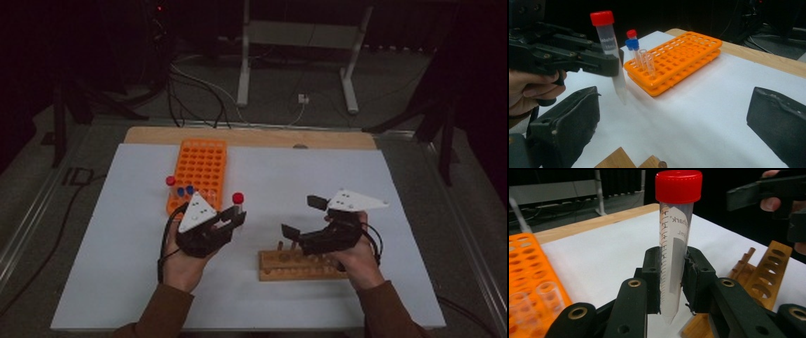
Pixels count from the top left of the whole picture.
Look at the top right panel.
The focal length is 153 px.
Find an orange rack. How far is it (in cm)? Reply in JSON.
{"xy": [676, 59], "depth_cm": 35.9}
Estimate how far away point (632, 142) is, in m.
0.267
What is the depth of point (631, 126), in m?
0.293
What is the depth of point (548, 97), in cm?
20.9
